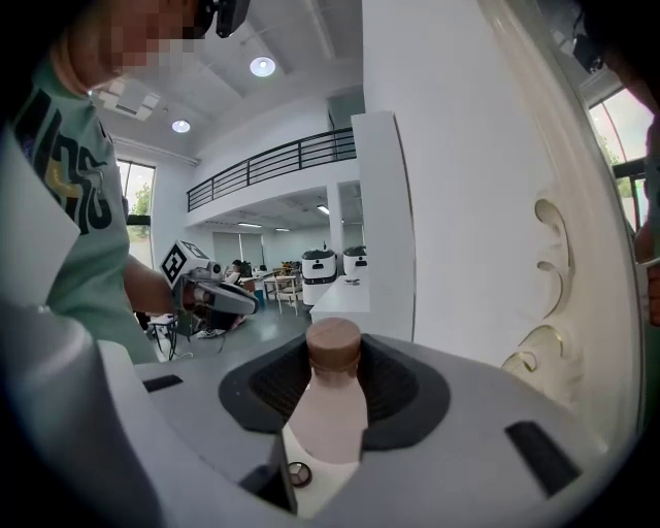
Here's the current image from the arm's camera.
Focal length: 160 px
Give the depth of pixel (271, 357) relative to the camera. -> approx. 6.9 centimetres
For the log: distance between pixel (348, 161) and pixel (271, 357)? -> approx. 344.9 centimetres
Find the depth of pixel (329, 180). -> approx. 294.4 centimetres
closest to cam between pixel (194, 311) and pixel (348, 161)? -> pixel (194, 311)
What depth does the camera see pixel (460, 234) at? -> approx. 32.8 centimetres
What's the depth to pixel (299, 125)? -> approx. 320.6 centimetres
